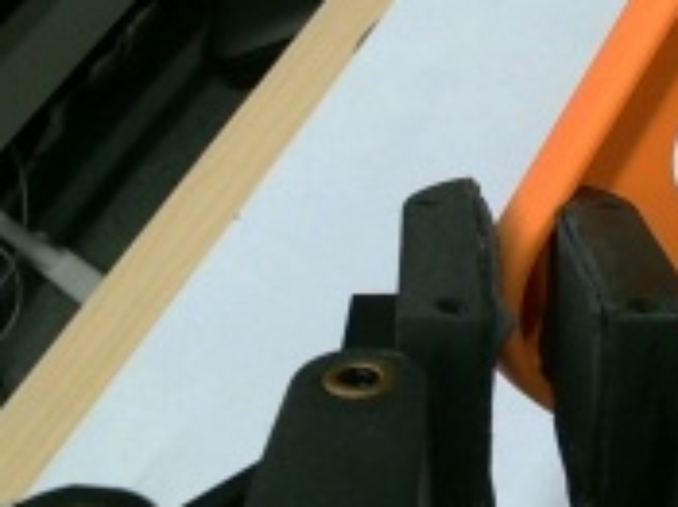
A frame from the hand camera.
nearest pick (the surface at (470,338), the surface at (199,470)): surface at (470,338)
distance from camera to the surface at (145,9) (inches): 86
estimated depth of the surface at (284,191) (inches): 17
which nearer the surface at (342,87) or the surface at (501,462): surface at (501,462)
